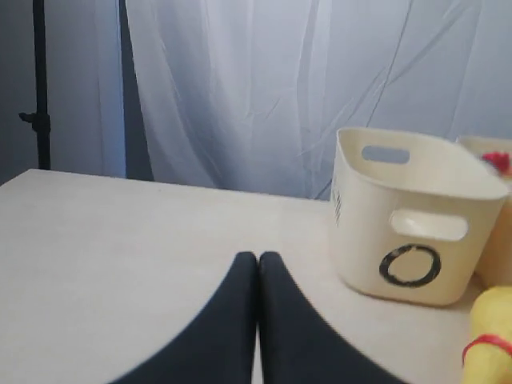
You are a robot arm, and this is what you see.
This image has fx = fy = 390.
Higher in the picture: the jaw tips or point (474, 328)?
the jaw tips
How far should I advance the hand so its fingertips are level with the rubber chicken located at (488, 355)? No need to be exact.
0.14 m
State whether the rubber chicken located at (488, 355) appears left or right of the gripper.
right
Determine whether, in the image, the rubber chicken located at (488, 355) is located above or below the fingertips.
below
